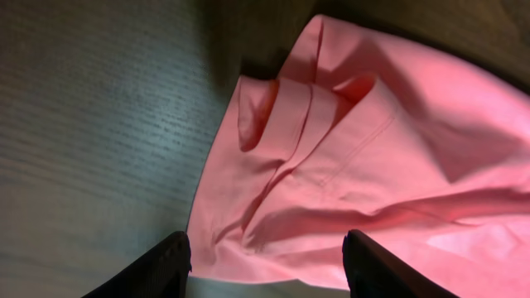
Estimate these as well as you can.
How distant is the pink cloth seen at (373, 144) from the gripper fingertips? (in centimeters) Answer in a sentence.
The pink cloth is located 8.1 cm from the end effector's fingertips.

